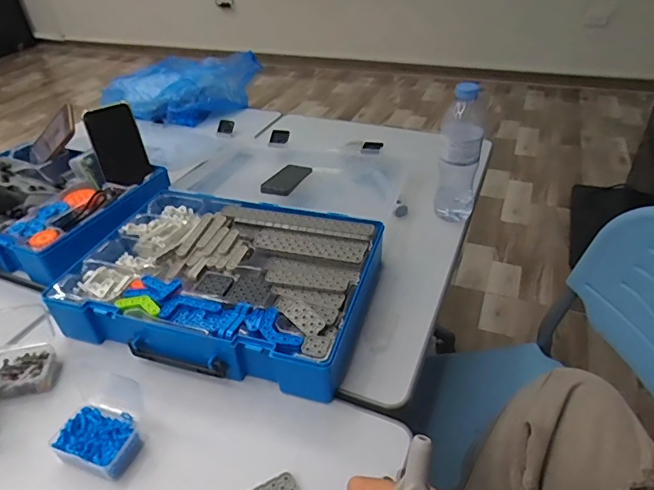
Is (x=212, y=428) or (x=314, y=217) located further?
(x=314, y=217)

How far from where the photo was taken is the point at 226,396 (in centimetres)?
51.1

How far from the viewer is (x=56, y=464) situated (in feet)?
1.49

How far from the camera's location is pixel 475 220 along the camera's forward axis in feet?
5.88

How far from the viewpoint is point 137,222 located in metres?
0.66

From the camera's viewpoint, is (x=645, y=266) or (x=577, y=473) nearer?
(x=577, y=473)

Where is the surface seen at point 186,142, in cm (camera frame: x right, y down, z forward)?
(-31.9, -23.2, 106.0)

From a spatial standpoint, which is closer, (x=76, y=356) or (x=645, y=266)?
(x=76, y=356)

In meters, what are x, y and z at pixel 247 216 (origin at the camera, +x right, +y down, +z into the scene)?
(-0.116, -0.042, 0.682)

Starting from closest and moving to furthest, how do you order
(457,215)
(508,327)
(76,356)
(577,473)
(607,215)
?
(577,473)
(76,356)
(457,215)
(508,327)
(607,215)

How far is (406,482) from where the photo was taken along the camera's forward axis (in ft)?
0.83

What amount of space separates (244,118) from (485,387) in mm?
778

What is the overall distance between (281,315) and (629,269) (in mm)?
557

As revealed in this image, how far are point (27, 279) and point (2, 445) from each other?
0.899ft

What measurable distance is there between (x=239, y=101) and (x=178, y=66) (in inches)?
8.03

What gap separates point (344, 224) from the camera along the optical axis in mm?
649

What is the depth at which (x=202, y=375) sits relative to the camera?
527 mm

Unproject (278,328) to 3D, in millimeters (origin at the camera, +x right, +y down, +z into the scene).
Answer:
(-52, 89, 500)

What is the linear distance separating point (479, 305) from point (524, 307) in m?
0.14

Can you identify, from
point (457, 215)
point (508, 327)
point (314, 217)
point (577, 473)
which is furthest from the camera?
point (508, 327)

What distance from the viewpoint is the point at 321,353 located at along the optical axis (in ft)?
1.55

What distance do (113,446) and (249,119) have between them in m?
0.82

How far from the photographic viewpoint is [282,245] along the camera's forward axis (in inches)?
24.58
